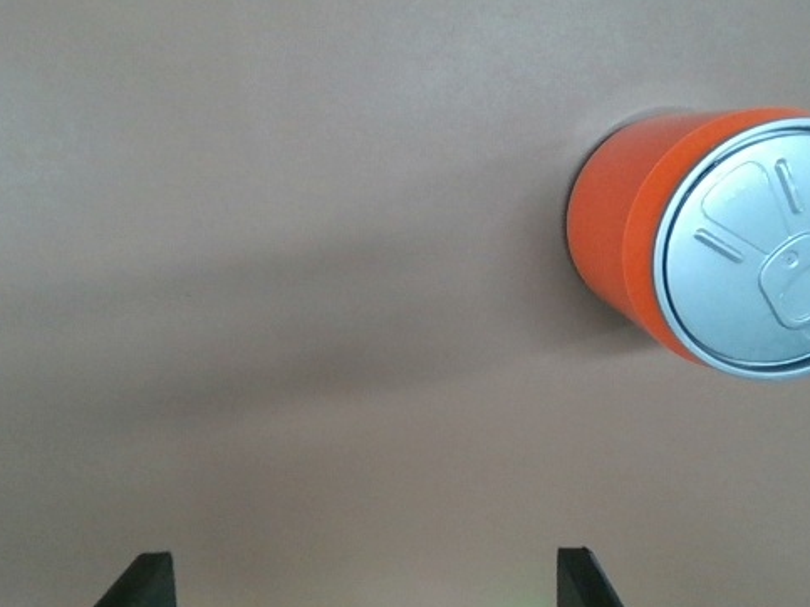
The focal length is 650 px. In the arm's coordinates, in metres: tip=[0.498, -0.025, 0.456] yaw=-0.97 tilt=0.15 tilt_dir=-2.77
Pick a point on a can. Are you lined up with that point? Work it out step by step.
Can: at (750, 235)
Going straight down, the gripper lands at: (410, 257)
Error right in the picture ≈ 0.215 m
Error up in the picture ≈ 0.045 m
Picture right, in the arm's axes = (cos(yaw), sin(yaw)) = (cos(-0.97), sin(-0.97)) = (0.565, -0.825)
Picture up, in the arm's axes = (-sin(yaw), cos(yaw)) = (0.825, 0.565)
Move = error right × picture right + error up × picture up = 0.215 × (0.565, -0.825) + 0.045 × (0.825, 0.565) = (0.159, -0.152) m
Target = tip + move = (0.498, -0.025) + (0.159, -0.152) = (0.657, -0.177) m
Distance to move = √(0.159² + (-0.152)²) = 0.220 m
Lined up (within 0.02 m)? 0.220 ≥ 0.02, so no
